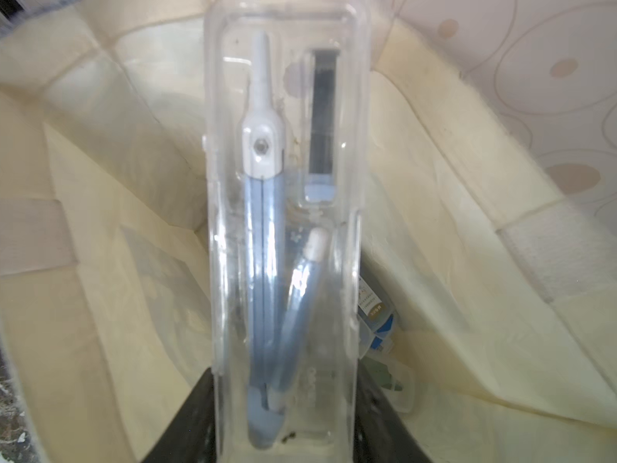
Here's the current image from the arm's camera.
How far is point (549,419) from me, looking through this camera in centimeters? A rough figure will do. Around 16 cm.
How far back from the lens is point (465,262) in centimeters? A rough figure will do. Around 16 cm.
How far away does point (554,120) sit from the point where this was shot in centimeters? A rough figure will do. Around 31 cm.
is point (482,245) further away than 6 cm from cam Yes.
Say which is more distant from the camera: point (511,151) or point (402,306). Point (402,306).
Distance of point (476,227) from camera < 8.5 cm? No.
